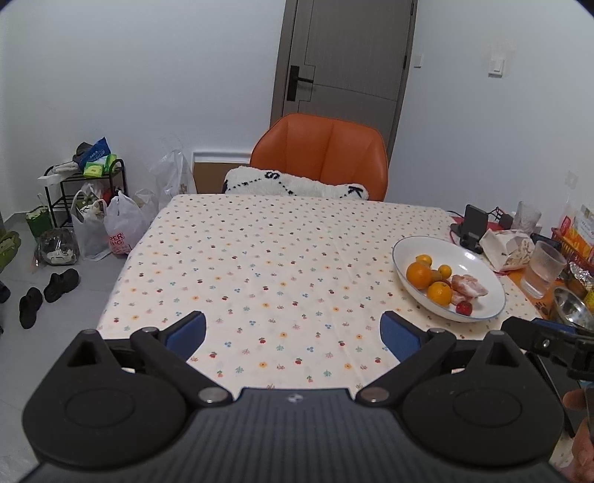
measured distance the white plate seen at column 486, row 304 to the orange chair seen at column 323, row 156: 75 cm
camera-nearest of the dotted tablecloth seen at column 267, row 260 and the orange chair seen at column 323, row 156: the dotted tablecloth
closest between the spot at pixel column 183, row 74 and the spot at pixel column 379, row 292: the spot at pixel column 379, row 292
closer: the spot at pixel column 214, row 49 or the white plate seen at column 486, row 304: the white plate seen at column 486, row 304
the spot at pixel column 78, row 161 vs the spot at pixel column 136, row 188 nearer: the spot at pixel column 78, row 161
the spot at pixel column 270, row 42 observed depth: 135 cm
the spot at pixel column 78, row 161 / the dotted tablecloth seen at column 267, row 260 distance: 178 cm
